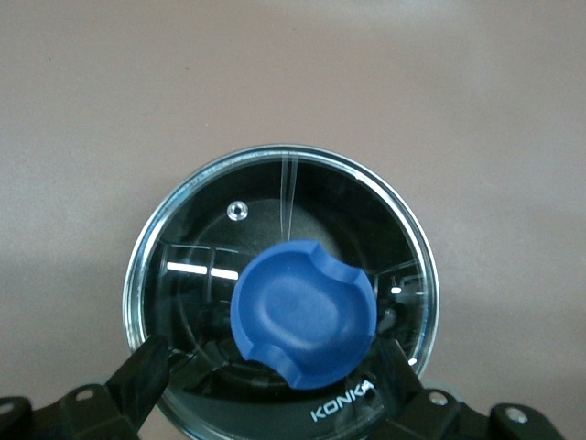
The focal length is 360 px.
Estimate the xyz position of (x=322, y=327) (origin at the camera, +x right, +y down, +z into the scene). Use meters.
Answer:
(0.012, 0.044, 0.152)

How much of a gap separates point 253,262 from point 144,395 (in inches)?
2.44

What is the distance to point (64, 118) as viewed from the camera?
0.27 metres

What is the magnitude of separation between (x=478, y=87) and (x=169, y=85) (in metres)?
0.27

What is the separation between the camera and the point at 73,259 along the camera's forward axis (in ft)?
0.85

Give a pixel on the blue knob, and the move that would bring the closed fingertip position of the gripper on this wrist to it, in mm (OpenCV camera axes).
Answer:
[302,312], offset (13, -25, -12)

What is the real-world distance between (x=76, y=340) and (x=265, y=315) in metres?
0.19

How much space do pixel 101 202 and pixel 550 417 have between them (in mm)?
404

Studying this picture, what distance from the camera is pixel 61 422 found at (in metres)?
0.10

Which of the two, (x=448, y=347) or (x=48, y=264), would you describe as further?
(x=448, y=347)

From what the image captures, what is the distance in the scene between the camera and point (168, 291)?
201mm

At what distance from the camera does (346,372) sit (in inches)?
5.77

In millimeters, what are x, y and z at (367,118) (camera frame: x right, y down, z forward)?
(61, -90, 302)

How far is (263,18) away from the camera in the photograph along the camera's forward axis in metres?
0.30

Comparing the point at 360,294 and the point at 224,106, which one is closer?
the point at 360,294

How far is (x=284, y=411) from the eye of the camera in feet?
0.66

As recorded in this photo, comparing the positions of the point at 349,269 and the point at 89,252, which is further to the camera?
the point at 89,252

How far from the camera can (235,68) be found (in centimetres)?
29.2
